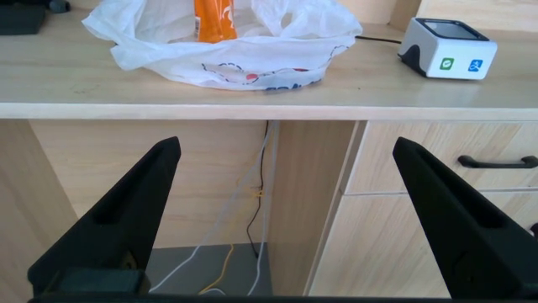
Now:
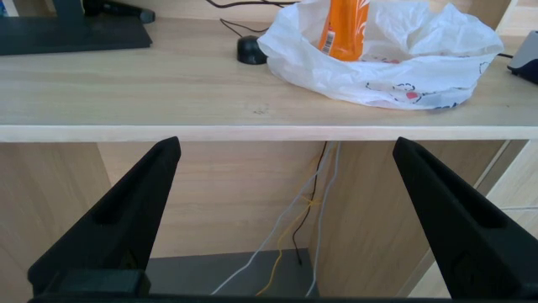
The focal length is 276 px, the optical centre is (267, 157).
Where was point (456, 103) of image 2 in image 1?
[297, 85]
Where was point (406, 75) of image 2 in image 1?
[231, 55]
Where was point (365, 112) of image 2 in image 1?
[196, 93]
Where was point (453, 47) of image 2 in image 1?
[319, 31]
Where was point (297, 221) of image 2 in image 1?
[249, 215]
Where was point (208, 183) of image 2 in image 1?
hidden
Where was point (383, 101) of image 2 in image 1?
[212, 81]
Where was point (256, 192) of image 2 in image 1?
[204, 184]
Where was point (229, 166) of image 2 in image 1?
hidden
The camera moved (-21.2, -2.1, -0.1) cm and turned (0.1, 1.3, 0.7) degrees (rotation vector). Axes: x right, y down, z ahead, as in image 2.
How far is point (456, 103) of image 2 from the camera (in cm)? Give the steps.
Match in image 1: (297, 85)
Lens distortion: small
Corrected for the turn = (297, 85) rotated by (-0.1, -1.3, -0.7) degrees = (290, 85)
Shift in x = 290 - 456 = -166 px
Pixels from centre = 290 - 267 = 23 px
Depth = (focal length × move right - pixels from centre × move ahead) / shift = (276 × (-21.2) - 23 × (-0.1)) / (-166) = (-5851.2 - (-2.3)) / (-166) = -5848.9 / (-166) = 35.2 cm
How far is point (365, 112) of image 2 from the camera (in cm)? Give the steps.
Match in image 1: (196, 93)
Lens distortion: small
Corrected for the turn = (196, 93) rotated by (-0.1, -1.3, -0.7) degrees = (189, 94)
Shift in x = 189 - 365 = -176 px
Pixels from centre = 189 - 267 = -78 px
Depth = (focal length × move right - pixels from centre × move ahead) / shift = (276 × (-21.2) - (-78) × (-0.1)) / (-176) = (-5851.2 - 7.8) / (-176) = -5859 / (-176) = 33.3 cm
